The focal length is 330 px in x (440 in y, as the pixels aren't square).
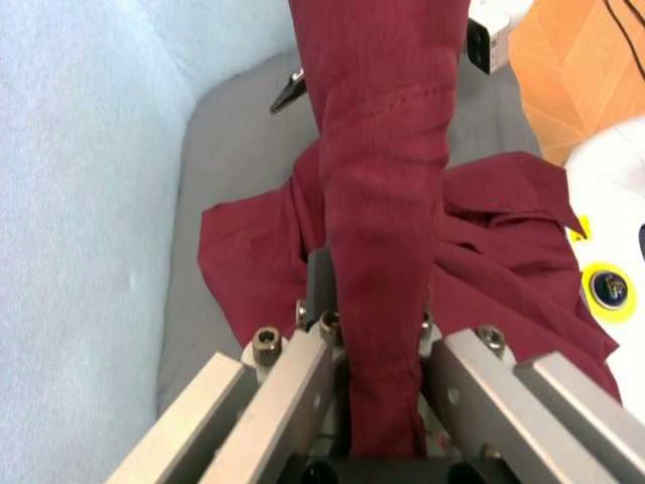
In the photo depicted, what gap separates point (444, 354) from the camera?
0.09 meters

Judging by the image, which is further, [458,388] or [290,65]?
[290,65]

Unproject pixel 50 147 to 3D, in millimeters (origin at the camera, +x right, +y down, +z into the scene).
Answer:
(-316, -86, 381)

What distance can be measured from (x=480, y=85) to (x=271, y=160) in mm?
346

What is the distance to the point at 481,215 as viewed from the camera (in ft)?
1.33

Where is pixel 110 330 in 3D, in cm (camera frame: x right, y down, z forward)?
(-27.9, 8.6, 43.3)

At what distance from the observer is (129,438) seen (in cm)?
44.3

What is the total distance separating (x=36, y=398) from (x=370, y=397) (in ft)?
1.33

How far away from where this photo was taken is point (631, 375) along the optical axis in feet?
1.60

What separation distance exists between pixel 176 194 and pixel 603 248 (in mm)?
761

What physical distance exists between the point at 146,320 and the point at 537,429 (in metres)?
0.53

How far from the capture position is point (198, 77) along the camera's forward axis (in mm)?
660

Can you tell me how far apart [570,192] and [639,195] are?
0.346 feet

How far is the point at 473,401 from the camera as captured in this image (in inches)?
3.05

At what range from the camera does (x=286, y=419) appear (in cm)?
6.9

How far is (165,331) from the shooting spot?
524 mm

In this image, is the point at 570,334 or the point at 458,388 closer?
the point at 458,388

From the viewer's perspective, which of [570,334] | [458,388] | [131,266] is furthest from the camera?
[131,266]

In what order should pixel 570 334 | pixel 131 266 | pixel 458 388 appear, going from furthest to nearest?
pixel 131 266 > pixel 570 334 > pixel 458 388

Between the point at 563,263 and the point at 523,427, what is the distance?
38.2 centimetres

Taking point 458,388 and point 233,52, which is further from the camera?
point 233,52

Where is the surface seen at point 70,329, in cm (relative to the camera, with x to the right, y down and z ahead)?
(-29.1, 7.4, 37.8)

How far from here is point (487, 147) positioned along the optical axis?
461 millimetres
